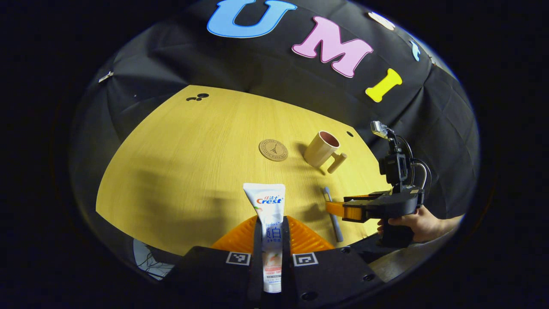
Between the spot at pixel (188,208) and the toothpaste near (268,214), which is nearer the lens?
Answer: the toothpaste near (268,214)
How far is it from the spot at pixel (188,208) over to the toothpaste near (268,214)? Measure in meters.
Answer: 0.179 meters
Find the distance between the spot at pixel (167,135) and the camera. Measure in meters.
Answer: 0.285 meters
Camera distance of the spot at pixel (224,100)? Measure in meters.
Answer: 0.513 meters
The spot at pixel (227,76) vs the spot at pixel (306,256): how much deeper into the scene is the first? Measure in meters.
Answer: 0.454 meters
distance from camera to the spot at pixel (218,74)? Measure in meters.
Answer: 0.499 meters
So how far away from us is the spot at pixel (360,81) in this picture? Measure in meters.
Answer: 0.522 meters
